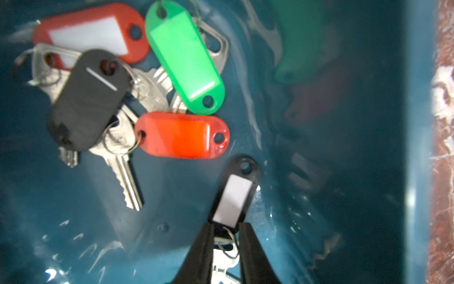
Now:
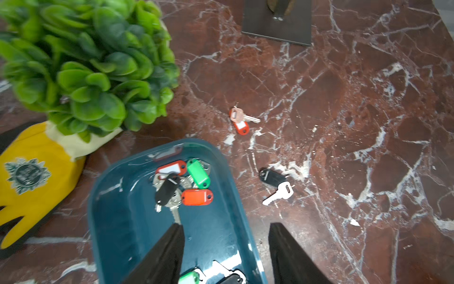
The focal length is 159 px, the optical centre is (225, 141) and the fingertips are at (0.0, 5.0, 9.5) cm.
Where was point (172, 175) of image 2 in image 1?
[98, 55]
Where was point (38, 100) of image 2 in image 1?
out of view
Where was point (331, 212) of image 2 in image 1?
out of view
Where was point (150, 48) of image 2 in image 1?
out of view
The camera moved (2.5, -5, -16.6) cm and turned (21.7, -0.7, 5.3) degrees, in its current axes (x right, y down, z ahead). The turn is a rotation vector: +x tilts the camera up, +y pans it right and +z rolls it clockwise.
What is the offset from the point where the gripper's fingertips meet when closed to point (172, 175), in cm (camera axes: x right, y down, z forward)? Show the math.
In image 1: (98, 55)
Lens distortion: small
With the camera's turn undone = (98, 55) rotated by (-21.7, 0.7, -5.3) degrees = (110, 133)
Disparity in x = 110 - 172 = -62 px
Pixels from centre = 110 - 225 = -115 px
Depth = (focal length * move right - pixels from centre * move ahead) / disparity = (159 * 2.5 - (-115) * (-16.6)) / (-62) = (397.5 - 1909) / (-62) = -1511.5 / (-62) = 24.4 cm
Right of the camera ~ -8.2 cm
Down from the camera ~ 4.9 cm
From the fingertips = (right, down, depth) - fingertips = (-8.2, 4.9, 24.4) - (0.0, 5.0, 9.5) = (-8.2, -0.1, 14.9) cm
Is that point where the fingertips would close? no
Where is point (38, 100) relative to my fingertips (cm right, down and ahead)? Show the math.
In image 1: out of view, so can't triangulate
Depth ~ 13.8 cm
Right of the camera ~ -16.3 cm
Down from the camera ~ -3.3 cm
From the fingertips = (right, down, depth) - fingertips = (-16.3, -3.3, 13.8) - (0.0, 5.0, 9.5) = (-16.3, -8.3, 4.3) cm
Is that point where the fingertips would close? no
